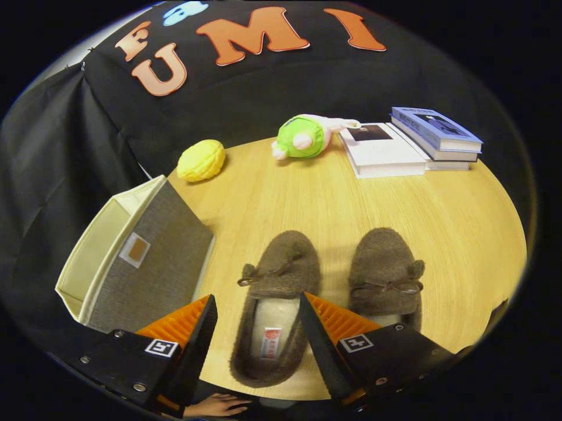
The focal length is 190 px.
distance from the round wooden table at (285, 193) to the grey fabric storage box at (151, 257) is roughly 28.7 cm
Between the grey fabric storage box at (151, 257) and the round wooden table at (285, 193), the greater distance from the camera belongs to the round wooden table.
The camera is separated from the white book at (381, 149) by 36.3 cm.
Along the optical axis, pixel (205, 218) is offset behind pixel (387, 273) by 25.9 cm.
